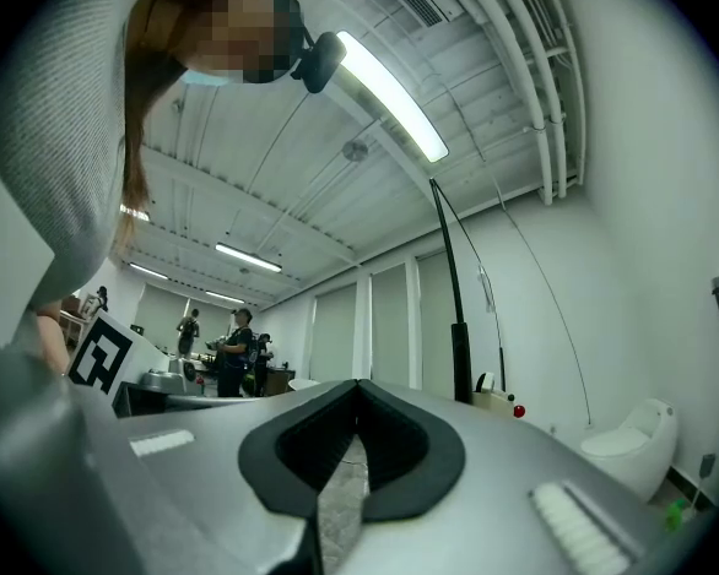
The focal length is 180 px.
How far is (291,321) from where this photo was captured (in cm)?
443.3

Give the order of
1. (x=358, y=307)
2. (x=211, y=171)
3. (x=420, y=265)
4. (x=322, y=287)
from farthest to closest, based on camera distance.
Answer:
1. (x=322, y=287)
2. (x=358, y=307)
3. (x=420, y=265)
4. (x=211, y=171)

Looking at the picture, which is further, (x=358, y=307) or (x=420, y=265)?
(x=358, y=307)

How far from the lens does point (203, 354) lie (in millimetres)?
4374

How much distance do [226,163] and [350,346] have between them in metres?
2.969

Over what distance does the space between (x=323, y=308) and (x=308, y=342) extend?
31.28 inches

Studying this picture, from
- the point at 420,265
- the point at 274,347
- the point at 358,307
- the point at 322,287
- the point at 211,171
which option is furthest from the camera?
the point at 274,347

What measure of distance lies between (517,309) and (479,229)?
3.425ft

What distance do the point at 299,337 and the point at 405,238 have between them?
2992 millimetres

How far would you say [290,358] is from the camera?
3923 millimetres

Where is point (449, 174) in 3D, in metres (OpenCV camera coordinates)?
(0.941, -1.193, 1.667)

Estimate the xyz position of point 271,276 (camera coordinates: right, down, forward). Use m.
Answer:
(-1.916, -0.248, 3.834)

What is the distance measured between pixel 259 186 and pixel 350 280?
2058 mm

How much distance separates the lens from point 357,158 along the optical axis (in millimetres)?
1266

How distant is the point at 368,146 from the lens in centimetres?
148.1

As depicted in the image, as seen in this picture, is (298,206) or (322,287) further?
(322,287)

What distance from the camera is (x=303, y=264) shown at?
3.544 m

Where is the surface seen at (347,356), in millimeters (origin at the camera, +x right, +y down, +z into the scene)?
(-191, 1114, 2882)

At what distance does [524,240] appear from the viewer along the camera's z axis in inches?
59.32

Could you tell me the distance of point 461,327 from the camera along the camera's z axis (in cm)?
38.7

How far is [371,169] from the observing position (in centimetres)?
171.7

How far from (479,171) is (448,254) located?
1.838 meters

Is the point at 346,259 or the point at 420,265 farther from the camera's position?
the point at 346,259
